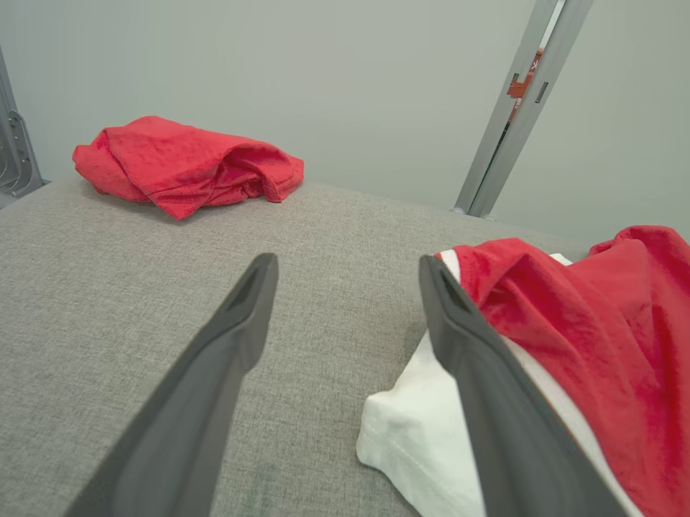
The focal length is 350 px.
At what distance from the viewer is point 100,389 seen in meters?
0.17

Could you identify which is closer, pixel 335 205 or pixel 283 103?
pixel 335 205

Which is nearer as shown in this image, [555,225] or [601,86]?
[601,86]

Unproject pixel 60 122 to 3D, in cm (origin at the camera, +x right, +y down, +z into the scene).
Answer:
(-61.4, -29.5, 71.2)

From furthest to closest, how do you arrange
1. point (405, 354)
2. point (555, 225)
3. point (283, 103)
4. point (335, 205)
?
1. point (555, 225)
2. point (283, 103)
3. point (335, 205)
4. point (405, 354)

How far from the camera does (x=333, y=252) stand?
0.29m

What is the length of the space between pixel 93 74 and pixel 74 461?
76.6 cm

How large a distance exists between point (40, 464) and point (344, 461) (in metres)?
0.14

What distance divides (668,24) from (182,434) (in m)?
0.78

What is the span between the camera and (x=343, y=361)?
0.21 meters

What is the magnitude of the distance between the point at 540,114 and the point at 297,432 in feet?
2.14

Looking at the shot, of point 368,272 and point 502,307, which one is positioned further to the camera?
point 368,272

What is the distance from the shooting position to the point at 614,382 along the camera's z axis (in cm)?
18.4

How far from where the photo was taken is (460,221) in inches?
15.69

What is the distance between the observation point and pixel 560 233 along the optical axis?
2.379 ft

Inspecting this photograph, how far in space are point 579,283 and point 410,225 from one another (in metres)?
0.17

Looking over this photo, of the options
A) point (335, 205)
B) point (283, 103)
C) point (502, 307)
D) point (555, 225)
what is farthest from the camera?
point (555, 225)

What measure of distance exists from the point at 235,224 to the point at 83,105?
65.2 cm

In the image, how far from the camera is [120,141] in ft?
0.94

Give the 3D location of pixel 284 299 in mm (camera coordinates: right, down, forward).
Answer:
(-41, 28, 239)

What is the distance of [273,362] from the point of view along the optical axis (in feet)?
0.66

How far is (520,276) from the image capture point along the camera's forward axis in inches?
7.22

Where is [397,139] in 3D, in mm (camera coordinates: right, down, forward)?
(98, -225, 652)
